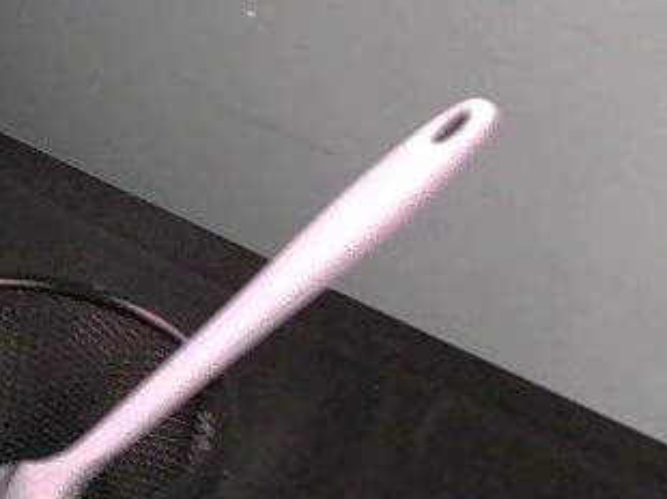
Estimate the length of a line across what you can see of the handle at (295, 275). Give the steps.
Real span ≈ 13.1 cm
Edge pixels: (74, 471), (492, 103)
Span in the image = sqrt((492 - 74)^2 + (471 - 103)^2) = 557 px
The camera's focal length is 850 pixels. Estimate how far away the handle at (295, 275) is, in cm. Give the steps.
Distance from the camera = focal length * real span / span in the image = 850 * 13.1 / 557 = 20.0 cm
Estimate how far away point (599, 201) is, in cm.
70.0
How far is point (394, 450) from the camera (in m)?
0.366
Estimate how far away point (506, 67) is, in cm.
68.3
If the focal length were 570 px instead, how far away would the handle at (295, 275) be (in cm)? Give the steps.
Distance from the camera = focal length * real span / span in the image = 570 * 13.1 / 557 = 13.4 cm
